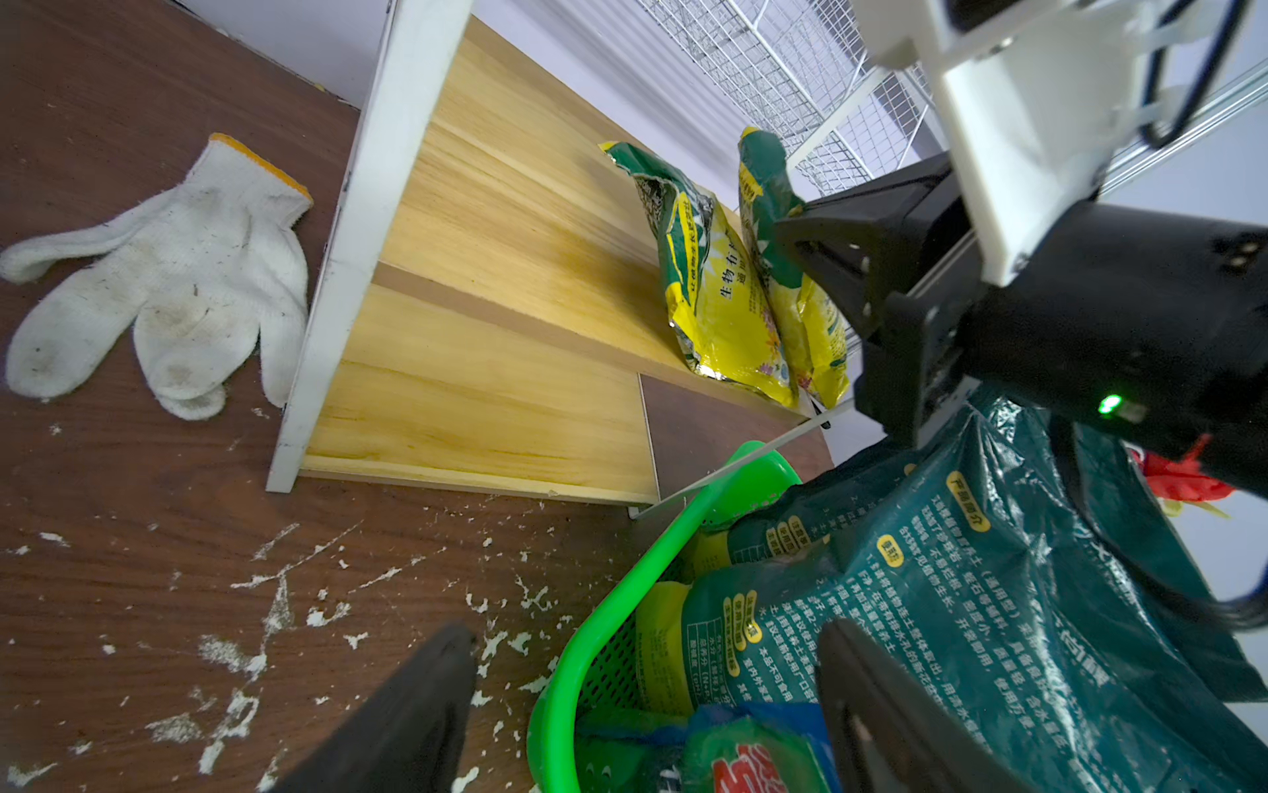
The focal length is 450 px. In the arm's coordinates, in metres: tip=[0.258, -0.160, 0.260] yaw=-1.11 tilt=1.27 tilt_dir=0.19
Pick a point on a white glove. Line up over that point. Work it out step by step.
White glove: at (205, 271)
Where the gripper would land: (340, 735)
Gap right in the image ≈ -0.166 m
Gap up in the image ≈ 0.212 m
Image right, in the arm's axes = (cos(yaw), sin(yaw)) = (cos(-1.11), sin(-1.11)) = (0.445, -0.896)
Image up, in the arm's axes = (-sin(yaw), cos(yaw)) = (0.896, 0.445)
Move = gap right × image right + gap up × image up = -0.166 × (0.445, -0.896) + 0.212 × (0.896, 0.445) = (0.116, 0.243) m
Goal = tip + move = (0.258, -0.160) + (0.116, 0.243) = (0.374, 0.083) m
Distance to move = √(0.116² + 0.243²) = 0.269 m
Already lined up (within 0.02 m)? 0.269 ≥ 0.02, so no
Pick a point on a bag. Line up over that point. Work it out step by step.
Bag: at (812, 326)
Where the gripper would land: (340, 735)
Gap right in the image ≈ 0.119 m
Gap up in the image ≈ 0.168 m
Image right, in the arm's axes = (cos(yaw), sin(yaw)) = (cos(-1.11), sin(-1.11)) = (0.445, -0.896)
Image up, in the arm's axes = (-sin(yaw), cos(yaw)) = (0.896, 0.445)
Move = gap right × image right + gap up × image up = 0.119 × (0.445, -0.896) + 0.168 × (0.896, 0.445) = (0.203, -0.032) m
Goal = tip + move = (0.258, -0.160) + (0.203, -0.032) = (0.461, -0.192) m
Distance to move = √(0.203² + (-0.032)²) = 0.206 m
Already lined up (within 0.02 m)? 0.206 ≥ 0.02, so no
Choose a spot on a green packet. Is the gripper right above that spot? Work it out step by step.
Green packet: at (975, 576)
Where the gripper would land: (340, 735)
Gap right in the image ≈ 0.203 m
Gap up in the image ≈ 0.053 m
Image right, in the arm's axes = (cos(yaw), sin(yaw)) = (cos(-1.11), sin(-1.11)) = (0.445, -0.896)
Image up, in the arm's axes = (-sin(yaw), cos(yaw)) = (0.896, 0.445)
Move = gap right × image right + gap up × image up = 0.203 × (0.445, -0.896) + 0.053 × (0.896, 0.445) = (0.138, -0.158) m
Goal = tip + move = (0.258, -0.160) + (0.138, -0.158) = (0.396, -0.318) m
Distance to move = √(0.138² + (-0.158)²) = 0.210 m
Lined up (within 0.02 m)? 0.210 ≥ 0.02, so no
